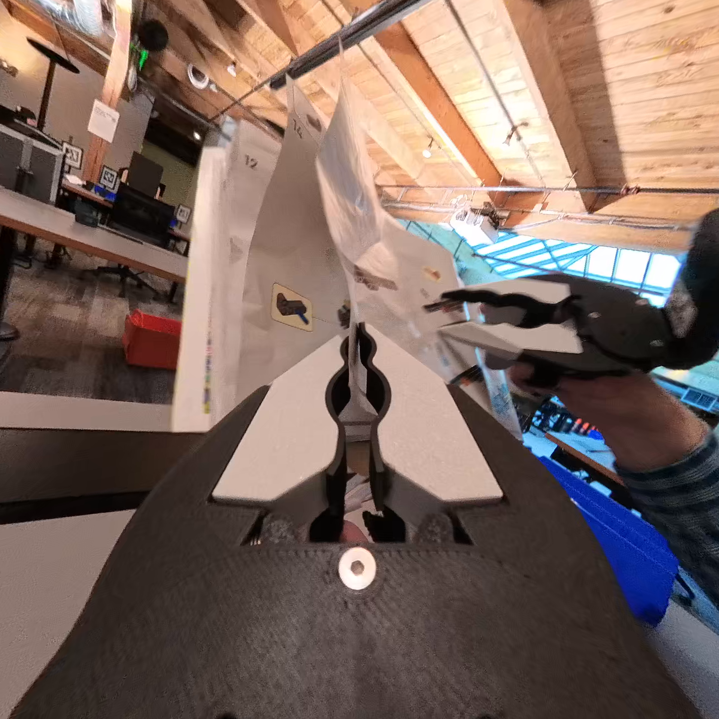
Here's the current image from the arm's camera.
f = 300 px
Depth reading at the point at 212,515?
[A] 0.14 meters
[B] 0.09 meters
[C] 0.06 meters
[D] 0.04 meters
[C]

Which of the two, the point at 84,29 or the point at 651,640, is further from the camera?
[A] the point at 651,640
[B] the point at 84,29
[B]

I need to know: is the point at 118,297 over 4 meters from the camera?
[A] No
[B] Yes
[A]

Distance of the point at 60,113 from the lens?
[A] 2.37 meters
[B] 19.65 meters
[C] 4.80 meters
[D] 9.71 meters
[C]

